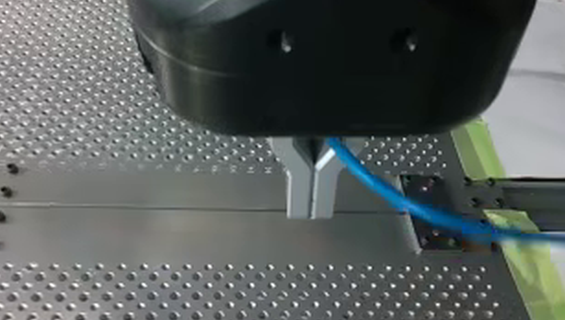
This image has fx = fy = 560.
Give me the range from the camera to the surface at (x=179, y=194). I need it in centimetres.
Roughly 58.4 cm
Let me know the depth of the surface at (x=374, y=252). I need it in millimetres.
Roughly 573 mm
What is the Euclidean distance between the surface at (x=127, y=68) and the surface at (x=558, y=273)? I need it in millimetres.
Roughly 546 mm
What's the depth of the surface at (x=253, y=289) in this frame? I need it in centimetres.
Roughly 52.4 cm
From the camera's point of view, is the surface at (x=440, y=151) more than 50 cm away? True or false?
True
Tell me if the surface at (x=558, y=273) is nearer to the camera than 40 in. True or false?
True
